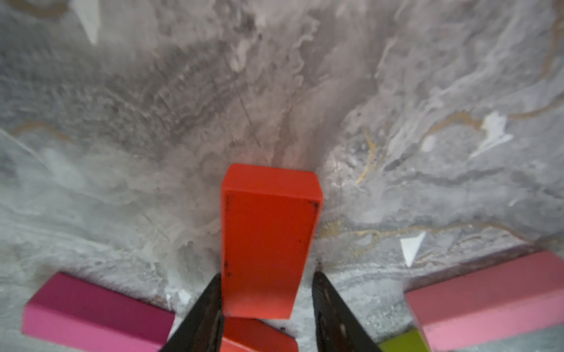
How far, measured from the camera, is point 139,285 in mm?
97

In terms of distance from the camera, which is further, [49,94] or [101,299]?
[101,299]

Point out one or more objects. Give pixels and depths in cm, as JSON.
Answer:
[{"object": "magenta block", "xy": [91, 314], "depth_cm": 8.9}, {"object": "red block", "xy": [268, 241], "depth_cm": 6.3}]

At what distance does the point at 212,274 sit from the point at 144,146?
61 mm

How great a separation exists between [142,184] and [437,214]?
0.111m

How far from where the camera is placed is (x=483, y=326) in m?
0.085

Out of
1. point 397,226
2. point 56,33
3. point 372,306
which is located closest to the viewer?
point 56,33

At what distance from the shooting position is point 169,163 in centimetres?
6.7

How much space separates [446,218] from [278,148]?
7.2 cm

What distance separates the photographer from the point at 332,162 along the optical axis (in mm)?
66

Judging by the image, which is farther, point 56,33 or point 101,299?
point 101,299

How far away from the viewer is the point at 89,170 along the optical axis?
6.8 cm

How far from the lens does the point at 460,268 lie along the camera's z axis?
0.091 m

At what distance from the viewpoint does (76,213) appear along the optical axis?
0.077m

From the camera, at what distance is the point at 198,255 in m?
0.087

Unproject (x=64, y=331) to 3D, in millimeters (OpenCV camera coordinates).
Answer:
(-93, 67, 89)

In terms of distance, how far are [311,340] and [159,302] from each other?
91mm

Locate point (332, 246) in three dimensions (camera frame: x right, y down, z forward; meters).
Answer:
(0.026, 0.029, 0.084)
